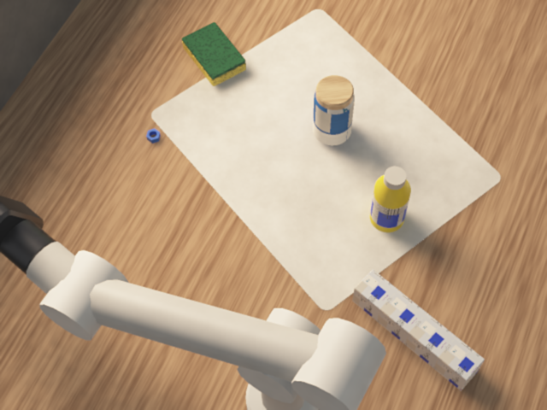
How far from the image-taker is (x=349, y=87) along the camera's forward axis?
52.15 inches

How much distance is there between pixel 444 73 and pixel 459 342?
1.597 feet

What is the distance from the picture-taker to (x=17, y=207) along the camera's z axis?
112.1cm

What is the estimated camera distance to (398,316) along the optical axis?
1217 millimetres

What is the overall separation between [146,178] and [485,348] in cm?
55.9

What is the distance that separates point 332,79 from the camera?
1333mm

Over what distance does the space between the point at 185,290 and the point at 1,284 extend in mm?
267

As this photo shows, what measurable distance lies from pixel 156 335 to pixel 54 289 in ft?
0.465

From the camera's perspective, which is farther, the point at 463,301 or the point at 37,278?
the point at 463,301

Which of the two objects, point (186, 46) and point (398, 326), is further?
point (186, 46)

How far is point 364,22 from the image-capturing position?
1.528m

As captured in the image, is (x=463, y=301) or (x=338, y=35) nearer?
(x=463, y=301)

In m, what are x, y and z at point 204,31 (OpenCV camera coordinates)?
(-0.114, -0.288, 1.490)

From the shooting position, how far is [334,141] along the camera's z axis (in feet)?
4.556

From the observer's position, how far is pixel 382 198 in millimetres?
1257

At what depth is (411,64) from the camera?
1483 millimetres

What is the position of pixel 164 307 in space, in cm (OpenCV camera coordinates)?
(-12.5, 11.7, 103.1)
